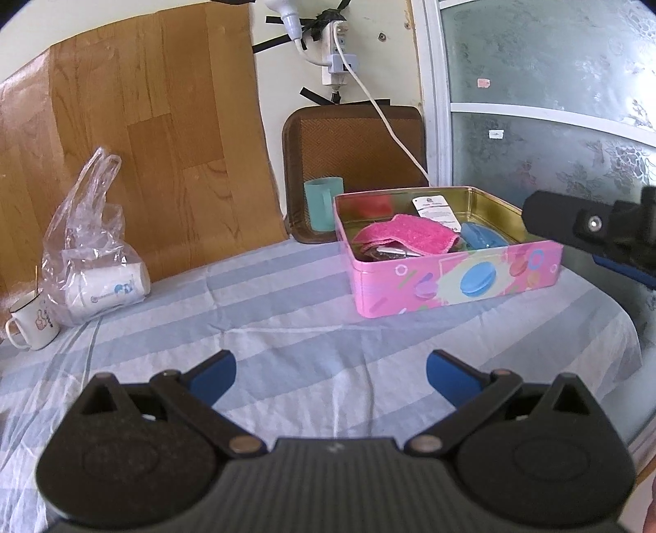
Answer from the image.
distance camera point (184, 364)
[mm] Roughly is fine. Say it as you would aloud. two hundred ninety-six millimetres
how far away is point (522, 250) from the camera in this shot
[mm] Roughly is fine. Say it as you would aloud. three hundred eleven millimetres
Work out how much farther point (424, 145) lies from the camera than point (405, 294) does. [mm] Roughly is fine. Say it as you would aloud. three hundred sixty-four millimetres
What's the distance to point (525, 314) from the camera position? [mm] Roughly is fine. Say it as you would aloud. three hundred ten millimetres
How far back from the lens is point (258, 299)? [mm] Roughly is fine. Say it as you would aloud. four hundred millimetres
